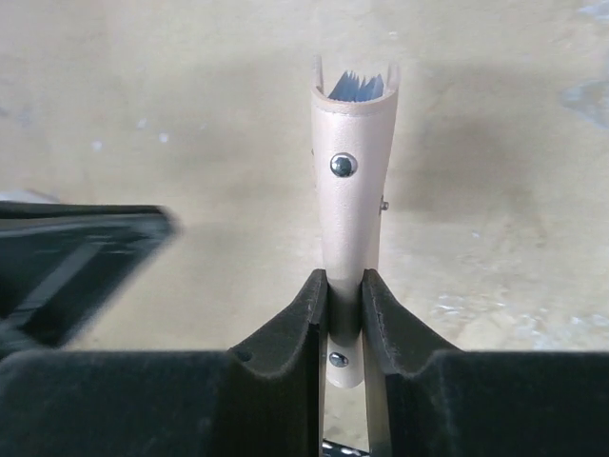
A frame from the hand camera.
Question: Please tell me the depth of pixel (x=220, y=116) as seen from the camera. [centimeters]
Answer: 27.8

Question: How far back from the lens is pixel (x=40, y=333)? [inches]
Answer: 7.7

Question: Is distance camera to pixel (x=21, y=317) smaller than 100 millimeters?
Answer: no

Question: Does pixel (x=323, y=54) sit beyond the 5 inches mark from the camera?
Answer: yes

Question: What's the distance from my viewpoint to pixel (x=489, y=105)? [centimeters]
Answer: 19.9

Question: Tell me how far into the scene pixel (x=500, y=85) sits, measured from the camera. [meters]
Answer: 0.194

